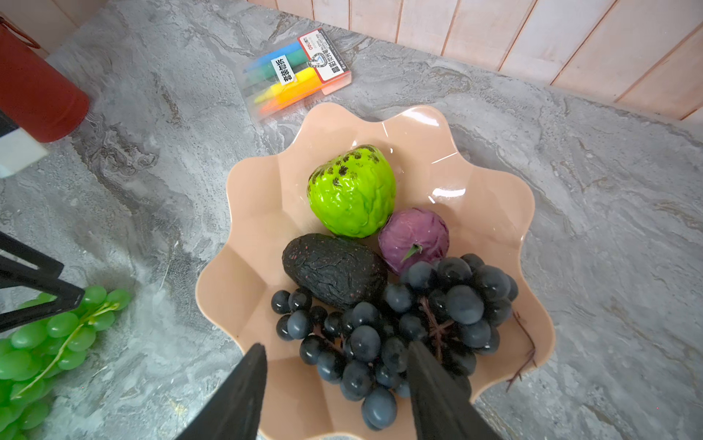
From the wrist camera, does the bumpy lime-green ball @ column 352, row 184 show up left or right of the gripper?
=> right
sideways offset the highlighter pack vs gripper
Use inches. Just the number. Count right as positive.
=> -1.4
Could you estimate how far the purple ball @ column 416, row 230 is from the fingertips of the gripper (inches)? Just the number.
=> 4.7
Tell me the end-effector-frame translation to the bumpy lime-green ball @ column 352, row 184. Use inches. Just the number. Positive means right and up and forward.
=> [+0.6, +1.0, +4.4]
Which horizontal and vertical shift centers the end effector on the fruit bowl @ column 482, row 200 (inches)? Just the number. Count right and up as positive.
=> [+4.9, +0.2]
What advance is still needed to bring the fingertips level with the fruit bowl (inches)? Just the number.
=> 4.9
